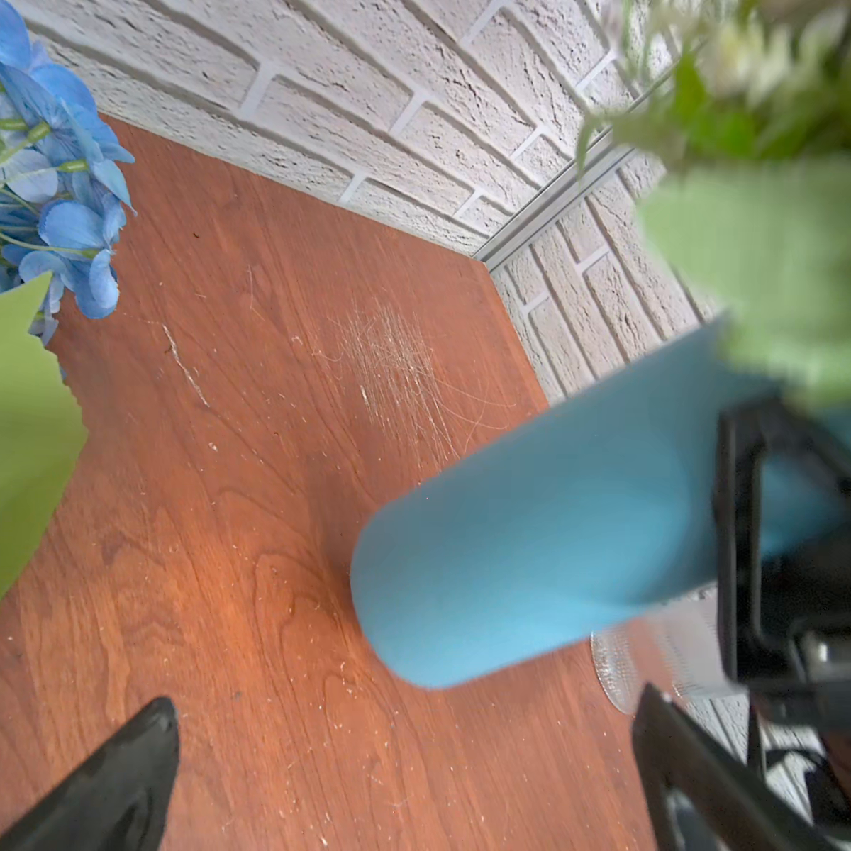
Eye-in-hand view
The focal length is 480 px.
> Would the left-right distance between the blue hydrangea at column 21, row 161 and the blue vase at column 535, row 544 start shrinking if the blue hydrangea at column 21, row 161 rolled toward the right of the picture?
yes
> If this image were projected onto a thin screen and watched from in front of the screen, would the blue hydrangea at column 21, row 161 appear to the left or right of the blue vase at column 535, row 544?
left
